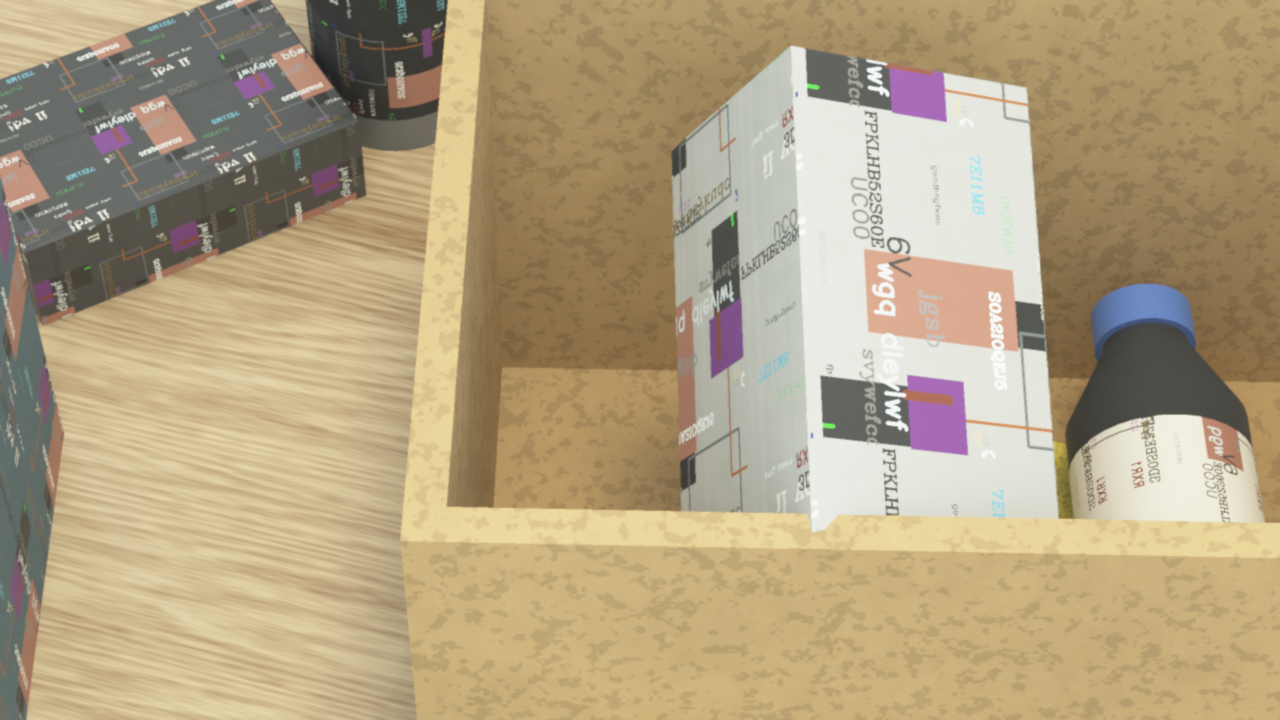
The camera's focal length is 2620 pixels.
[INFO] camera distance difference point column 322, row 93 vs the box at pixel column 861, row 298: 0.253 m
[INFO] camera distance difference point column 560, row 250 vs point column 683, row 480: 0.136 m
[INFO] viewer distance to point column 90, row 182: 0.848 m
